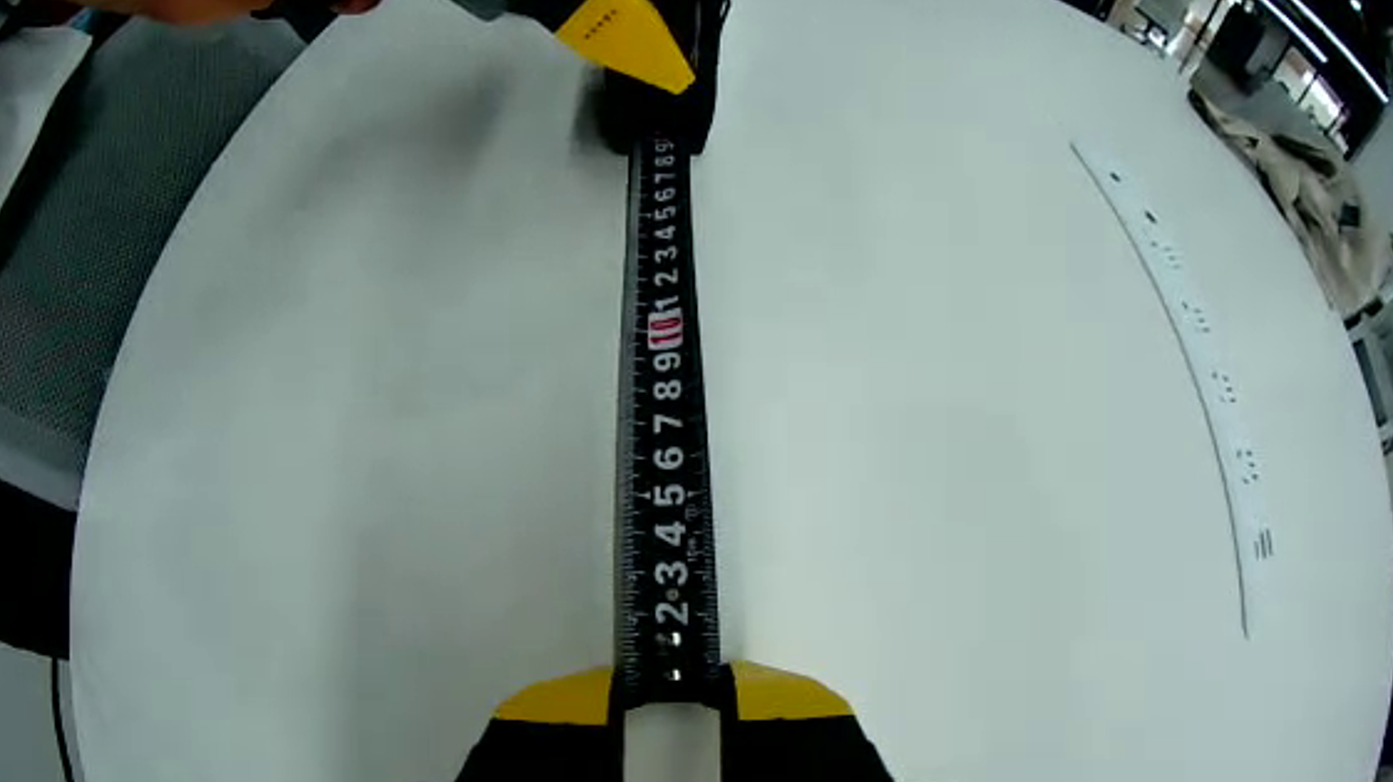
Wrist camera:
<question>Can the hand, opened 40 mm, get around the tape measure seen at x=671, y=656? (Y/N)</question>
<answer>Y</answer>
